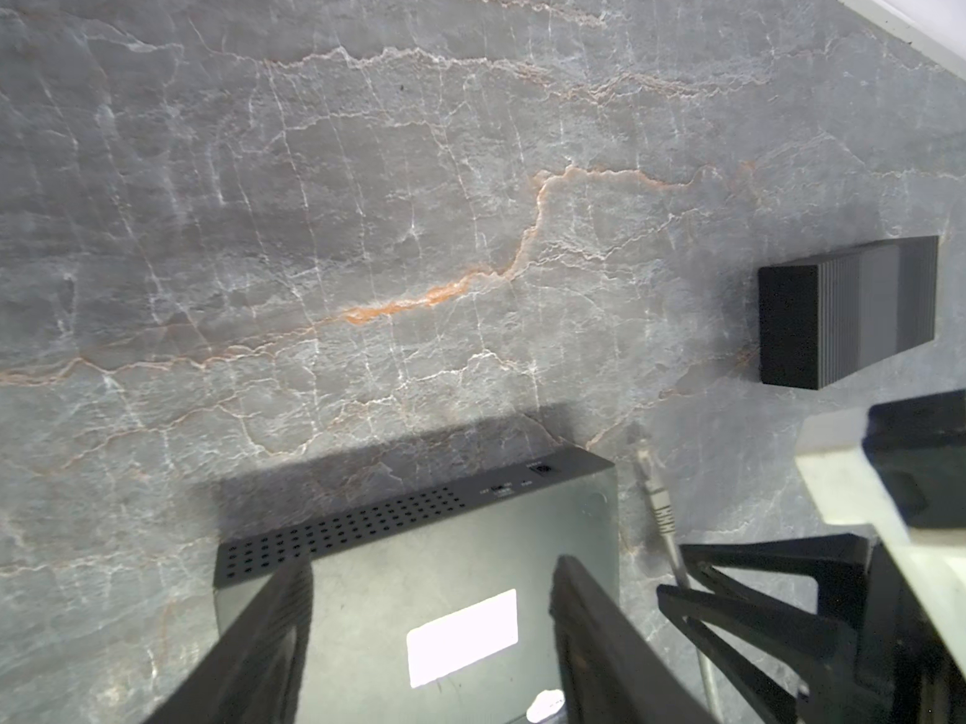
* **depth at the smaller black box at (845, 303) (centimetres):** 23.5
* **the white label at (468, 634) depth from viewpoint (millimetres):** 161
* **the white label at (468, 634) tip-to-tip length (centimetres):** 4.6
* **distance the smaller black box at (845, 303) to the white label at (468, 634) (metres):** 0.263
